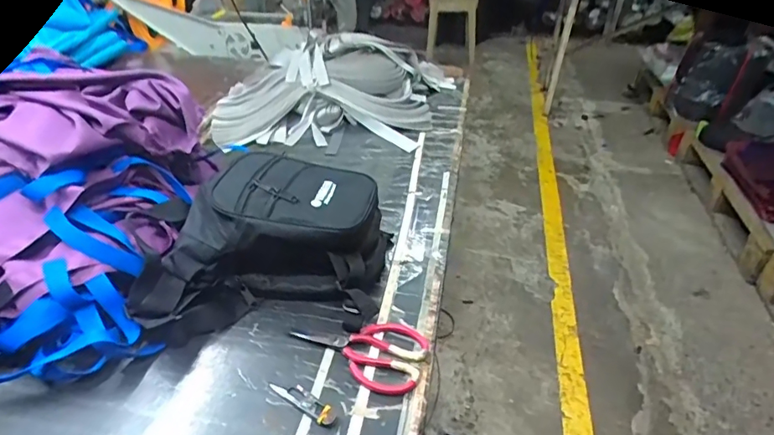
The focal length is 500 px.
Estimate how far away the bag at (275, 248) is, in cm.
71.1
